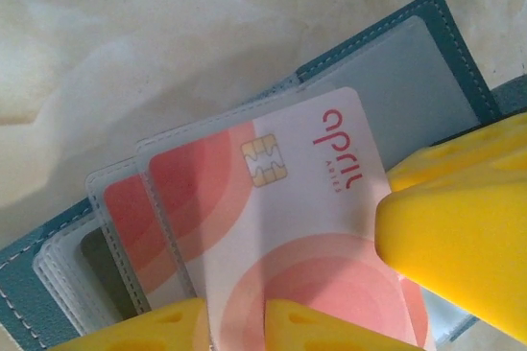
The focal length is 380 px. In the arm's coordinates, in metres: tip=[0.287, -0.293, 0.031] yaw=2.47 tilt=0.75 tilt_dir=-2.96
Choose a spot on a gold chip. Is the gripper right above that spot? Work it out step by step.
Gold chip: pixel (263, 160)
Where the gripper would land: (234, 317)
Error right in the image ≈ 0.003 m
Error up in the image ≈ 0.038 m
Image right, in the arm's axes = (cos(yaw), sin(yaw)) = (cos(2.47), sin(2.47)) = (-0.783, 0.622)
Image up, in the arm's axes = (-sin(yaw), cos(yaw)) = (-0.622, -0.783)
Move = error right × image right + error up × image up = 0.003 × (-0.783, 0.622) + 0.038 × (-0.622, -0.783) = (-0.026, -0.028) m
Goal = tip + move = (0.287, -0.293) + (-0.026, -0.028) = (0.261, -0.321) m
Length of the move = √((-0.026)² + (-0.028)²) = 0.038 m
Lined up (within 0.02 m)? 0.038 ≥ 0.02, so no
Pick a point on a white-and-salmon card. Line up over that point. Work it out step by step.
White-and-salmon card: pixel (315, 194)
Where the gripper would land: (234, 317)
Error right in the image ≈ 0.014 m
Error up in the image ≈ 0.030 m
Image right, in the arm's axes = (cos(yaw), sin(yaw)) = (cos(2.47), sin(2.47)) = (-0.783, 0.622)
Image up, in the arm's axes = (-sin(yaw), cos(yaw)) = (-0.622, -0.783)
Move = error right × image right + error up × image up = 0.014 × (-0.783, 0.622) + 0.030 × (-0.622, -0.783) = (-0.030, -0.015) m
Goal = tip + move = (0.287, -0.293) + (-0.030, -0.015) = (0.257, -0.308) m
Length of the move = √((-0.030)² + (-0.015)²) = 0.034 m
Lined up already (within 0.02 m)? 0.034 ≥ 0.02, so no
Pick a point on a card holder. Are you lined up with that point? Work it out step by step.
Card holder: pixel (401, 65)
Where the gripper would land: (234, 317)
Error right in the image ≈ 0.068 m
Error up in the image ≈ 0.078 m
Image right, in the arm's axes = (cos(yaw), sin(yaw)) = (cos(2.47), sin(2.47)) = (-0.783, 0.622)
Image up, in the arm's axes = (-sin(yaw), cos(yaw)) = (-0.622, -0.783)
Move = error right × image right + error up × image up = 0.068 × (-0.783, 0.622) + 0.078 × (-0.622, -0.783) = (-0.102, -0.019) m
Goal = tip + move = (0.287, -0.293) + (-0.102, -0.019) = (0.185, -0.312) m
Length of the move = √((-0.102)² + (-0.019)²) = 0.104 m
Lined up (within 0.02 m)? 0.104 ≥ 0.02, so no
